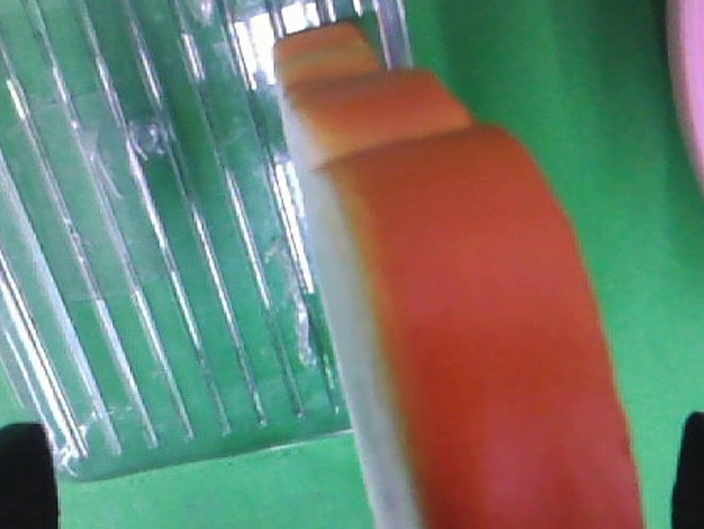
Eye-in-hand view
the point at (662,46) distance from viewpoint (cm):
18.1
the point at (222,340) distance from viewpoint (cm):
21.2
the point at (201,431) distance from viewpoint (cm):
22.3
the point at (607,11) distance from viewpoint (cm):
17.8
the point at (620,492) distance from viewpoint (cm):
7.0
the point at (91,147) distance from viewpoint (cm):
19.3
